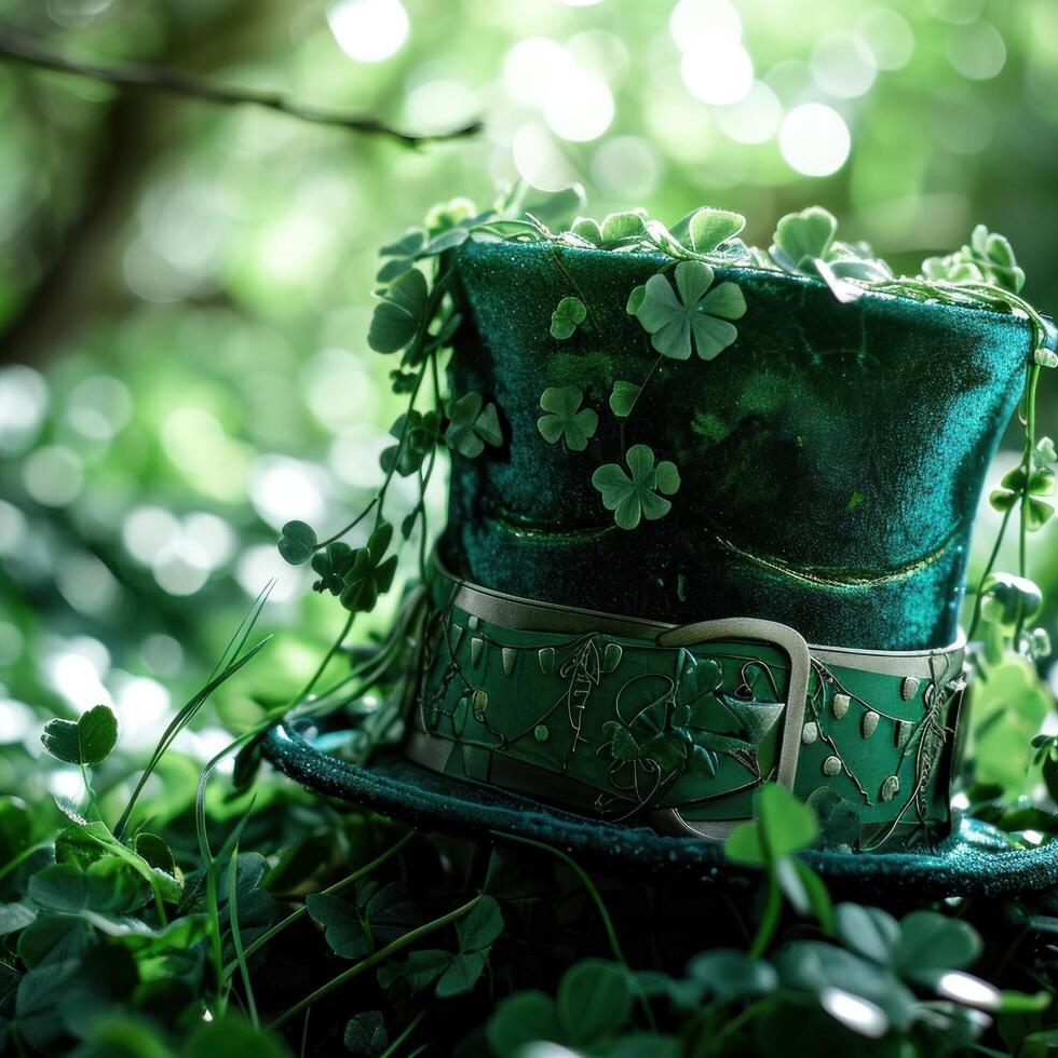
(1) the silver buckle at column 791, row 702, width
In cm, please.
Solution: 3.6 centimeters or so.
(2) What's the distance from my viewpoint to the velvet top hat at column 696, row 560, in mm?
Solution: It's 345 millimeters away.
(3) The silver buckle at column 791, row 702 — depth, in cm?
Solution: The camera is 34.1 centimeters from the silver buckle at column 791, row 702.
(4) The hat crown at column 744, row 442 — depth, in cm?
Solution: That's 34.0 centimeters.
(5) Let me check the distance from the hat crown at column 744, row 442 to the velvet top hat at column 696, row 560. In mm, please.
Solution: That's roughly 28 millimeters.
